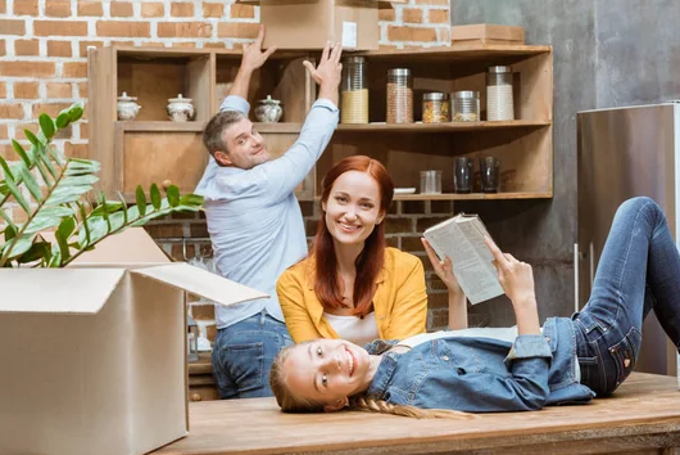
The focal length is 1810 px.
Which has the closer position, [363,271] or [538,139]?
[363,271]

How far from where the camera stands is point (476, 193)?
7.70 meters

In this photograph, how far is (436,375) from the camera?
161 inches

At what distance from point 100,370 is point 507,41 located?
183 inches

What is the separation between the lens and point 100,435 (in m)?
3.14

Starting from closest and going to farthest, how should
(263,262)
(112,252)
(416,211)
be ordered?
(112,252) → (263,262) → (416,211)

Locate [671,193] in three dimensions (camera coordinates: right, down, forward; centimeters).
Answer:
(124, -13, 673)

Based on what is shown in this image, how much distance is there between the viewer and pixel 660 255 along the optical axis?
475 centimetres

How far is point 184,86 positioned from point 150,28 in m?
0.28

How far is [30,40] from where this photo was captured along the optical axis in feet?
24.0

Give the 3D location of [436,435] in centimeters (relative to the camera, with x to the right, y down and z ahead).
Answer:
(19, 41, 358)

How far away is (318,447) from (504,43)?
14.1ft

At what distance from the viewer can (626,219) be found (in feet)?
15.6

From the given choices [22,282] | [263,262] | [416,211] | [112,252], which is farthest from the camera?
[416,211]

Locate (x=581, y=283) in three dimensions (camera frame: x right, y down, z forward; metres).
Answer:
(0.96, 0.22, 7.18)

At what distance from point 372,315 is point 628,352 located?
102cm

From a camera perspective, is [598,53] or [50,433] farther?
[598,53]

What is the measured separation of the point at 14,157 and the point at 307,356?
358 cm

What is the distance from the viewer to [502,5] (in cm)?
788

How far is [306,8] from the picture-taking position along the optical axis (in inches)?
282

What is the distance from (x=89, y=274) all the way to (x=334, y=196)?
2.30 m

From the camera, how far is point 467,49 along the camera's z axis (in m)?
7.35

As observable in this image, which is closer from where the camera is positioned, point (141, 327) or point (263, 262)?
point (141, 327)
